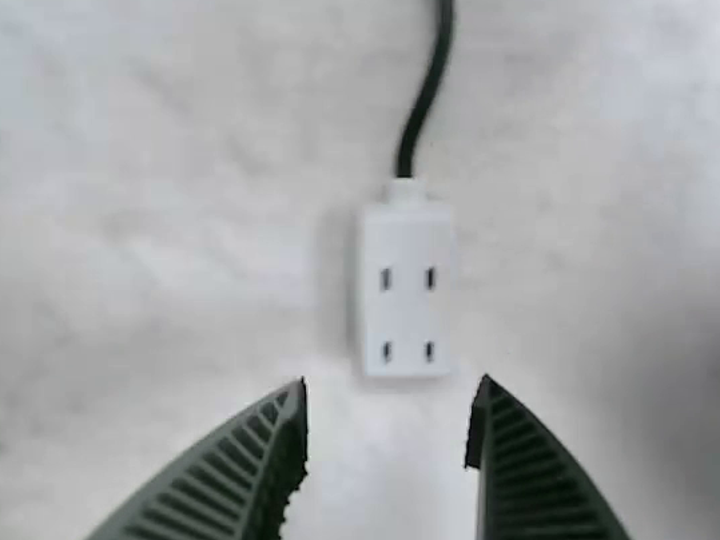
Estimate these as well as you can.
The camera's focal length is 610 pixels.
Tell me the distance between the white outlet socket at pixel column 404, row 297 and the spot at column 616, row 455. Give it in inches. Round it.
Approximately 4 in.

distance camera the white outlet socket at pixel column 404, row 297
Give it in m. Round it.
Approximately 0.19 m.

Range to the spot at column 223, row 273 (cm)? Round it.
Approximately 18 cm.

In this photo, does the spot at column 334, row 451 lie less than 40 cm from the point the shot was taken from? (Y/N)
Y.

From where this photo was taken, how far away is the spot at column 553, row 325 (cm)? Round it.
Approximately 19 cm.

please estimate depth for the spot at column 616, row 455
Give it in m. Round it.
Approximately 0.21 m.

